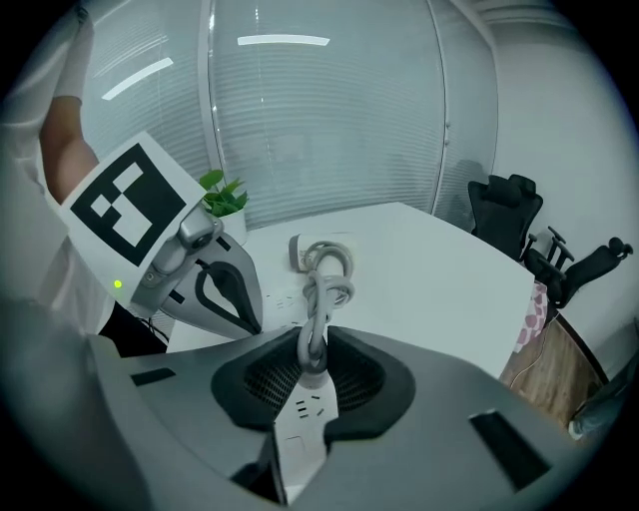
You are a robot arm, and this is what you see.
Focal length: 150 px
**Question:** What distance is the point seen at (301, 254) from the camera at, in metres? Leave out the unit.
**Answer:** 0.266

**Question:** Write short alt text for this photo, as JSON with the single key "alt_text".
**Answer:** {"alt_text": "Wide-angle view from a gripper over a table, with a second gripper bearing a black and white marker at the left and black chairs at the right."}

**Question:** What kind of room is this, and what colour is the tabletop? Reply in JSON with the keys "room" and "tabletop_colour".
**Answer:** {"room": "office or meeting room", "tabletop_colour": "white"}

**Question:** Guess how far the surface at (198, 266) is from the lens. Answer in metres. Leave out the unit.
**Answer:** 0.109

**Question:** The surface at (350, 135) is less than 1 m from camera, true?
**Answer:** Yes.

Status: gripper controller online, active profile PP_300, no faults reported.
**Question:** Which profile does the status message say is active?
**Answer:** The active profile is PP_300.

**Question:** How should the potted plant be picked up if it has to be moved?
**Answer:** By the pot, keeping it upright.

